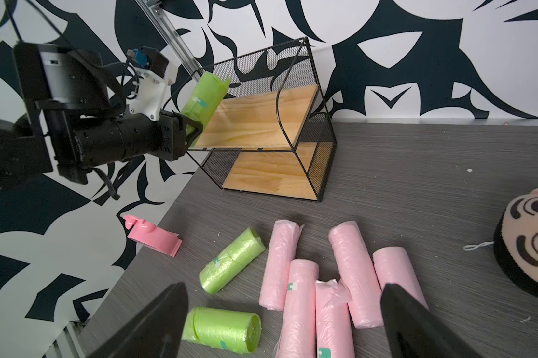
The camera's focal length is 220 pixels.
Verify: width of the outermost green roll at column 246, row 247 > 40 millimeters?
yes

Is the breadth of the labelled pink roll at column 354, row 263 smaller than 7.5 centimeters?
yes

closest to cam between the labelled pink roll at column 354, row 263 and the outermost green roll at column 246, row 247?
the labelled pink roll

